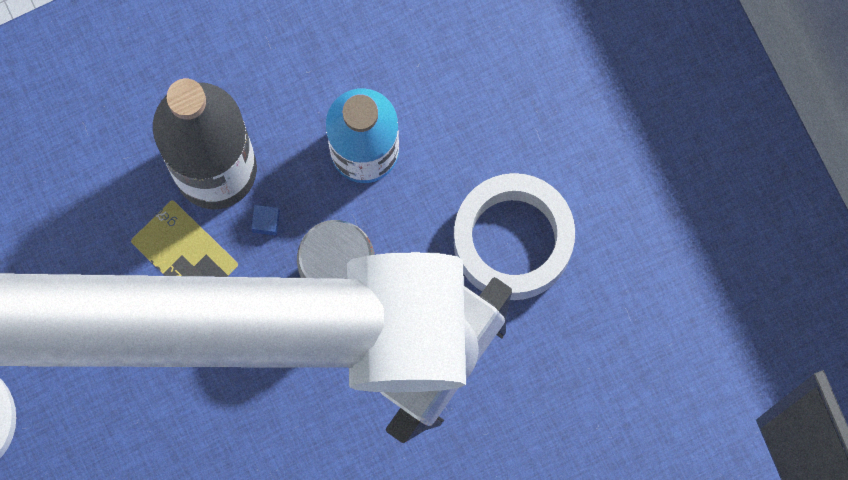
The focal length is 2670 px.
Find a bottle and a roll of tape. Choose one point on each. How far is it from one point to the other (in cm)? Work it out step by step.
Bottle: pixel (205, 144), depth ≈ 220.3 cm
Roll of tape: pixel (524, 193), depth ≈ 237.6 cm
Gap across the image ≈ 27.2 cm
Depth gap = 237.6 - 220.3 = 17.3 cm
Straight-line distance = sqrt(gap across the image^2 + depth gap^2) = sqrt(27.2^2 + 17.3^2) = 32.2 cm
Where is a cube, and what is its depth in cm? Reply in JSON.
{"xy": [265, 220], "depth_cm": 239.2}
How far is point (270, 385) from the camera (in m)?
2.389
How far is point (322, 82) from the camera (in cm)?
243.5
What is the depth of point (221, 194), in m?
2.350
